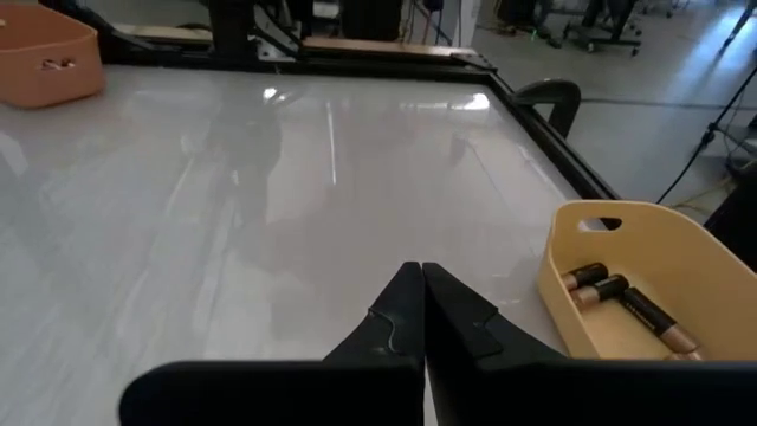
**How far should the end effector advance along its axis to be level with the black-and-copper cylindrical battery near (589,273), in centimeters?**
14.5 centimeters

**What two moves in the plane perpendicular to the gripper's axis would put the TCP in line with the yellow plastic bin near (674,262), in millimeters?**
194 millimeters to the right / 69 millimeters down

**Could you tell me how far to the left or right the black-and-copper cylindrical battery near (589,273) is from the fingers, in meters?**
0.137 meters to the right

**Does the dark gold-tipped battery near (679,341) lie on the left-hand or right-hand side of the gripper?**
right

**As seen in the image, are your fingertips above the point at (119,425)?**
yes

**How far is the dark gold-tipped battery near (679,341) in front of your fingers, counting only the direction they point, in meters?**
0.100 meters

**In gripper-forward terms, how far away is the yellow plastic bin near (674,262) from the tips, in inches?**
5.6 inches

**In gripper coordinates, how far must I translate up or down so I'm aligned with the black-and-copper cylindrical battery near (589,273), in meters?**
0.080 meters down

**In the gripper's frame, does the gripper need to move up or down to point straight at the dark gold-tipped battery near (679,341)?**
down

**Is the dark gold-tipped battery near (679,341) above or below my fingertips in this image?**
below

